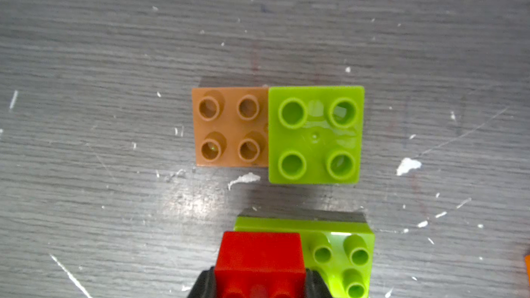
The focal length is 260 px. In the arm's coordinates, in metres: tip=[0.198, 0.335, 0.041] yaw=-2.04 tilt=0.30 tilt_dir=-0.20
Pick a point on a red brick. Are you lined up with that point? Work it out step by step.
Red brick: pixel (258, 251)
Where the gripper would land: (270, 282)
Gap right in the picture ≈ -0.005 m
Gap up in the picture ≈ 0.011 m
Picture right, in the arm's axes = (cos(yaw), sin(yaw)) = (cos(-2.04), sin(-2.04)) = (-0.452, -0.892)
Picture up, in the arm's axes = (-sin(yaw), cos(yaw)) = (0.892, -0.452)
Move = gap right × picture right + gap up × picture up = -0.005 × (-0.452, -0.892) + 0.011 × (0.892, -0.452) = (0.012, -0.001) m
Target = tip + move = (0.198, 0.335) + (0.012, -0.001) = (0.210, 0.334) m
Length of the move = √(0.012² + (-0.001)²) = 0.012 m
Lined up (within 0.02 m)? 0.012 < 0.02, so yes
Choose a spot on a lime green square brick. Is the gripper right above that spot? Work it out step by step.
Lime green square brick: pixel (316, 133)
Where the gripper would land: (270, 282)
Gap right in the picture ≈ 0.014 m
Gap up in the picture ≈ 0.053 m
Picture right, in the arm's axes = (cos(yaw), sin(yaw)) = (cos(-2.04), sin(-2.04)) = (-0.452, -0.892)
Picture up, in the arm's axes = (-sin(yaw), cos(yaw)) = (0.892, -0.452)
Move = gap right × picture right + gap up × picture up = 0.014 × (-0.452, -0.892) + 0.053 × (0.892, -0.452) = (0.041, -0.036) m
Target = tip + move = (0.198, 0.335) + (0.041, -0.036) = (0.239, 0.299) m
Length of the move = √(0.041² + (-0.036)²) = 0.055 m
Lined up (within 0.02 m)? 0.055 ≥ 0.02, so no
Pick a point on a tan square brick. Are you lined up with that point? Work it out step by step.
Tan square brick: pixel (229, 126)
Where the gripper would land: (270, 282)
Gap right in the picture ≈ -0.019 m
Gap up in the picture ≈ 0.052 m
Picture right, in the arm's axes = (cos(yaw), sin(yaw)) = (cos(-2.04), sin(-2.04)) = (-0.452, -0.892)
Picture up, in the arm's axes = (-sin(yaw), cos(yaw)) = (0.892, -0.452)
Move = gap right × picture right + gap up × picture up = -0.019 × (-0.452, -0.892) + 0.052 × (0.892, -0.452) = (0.055, -0.007) m
Target = tip + move = (0.198, 0.335) + (0.055, -0.007) = (0.253, 0.328) m
Length of the move = √(0.055² + (-0.007)²) = 0.055 m
Lined up (within 0.02 m)? 0.055 ≥ 0.02, so no
